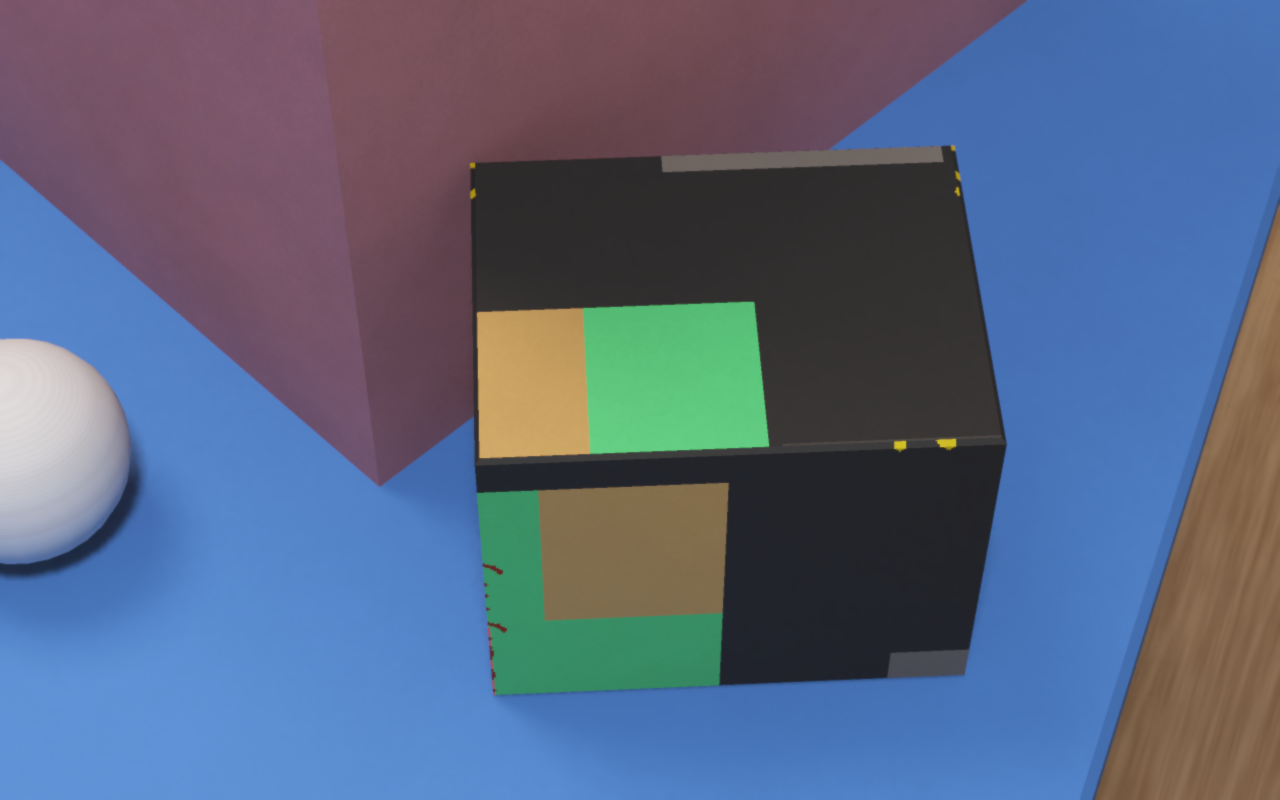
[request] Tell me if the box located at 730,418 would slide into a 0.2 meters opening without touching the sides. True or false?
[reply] True.
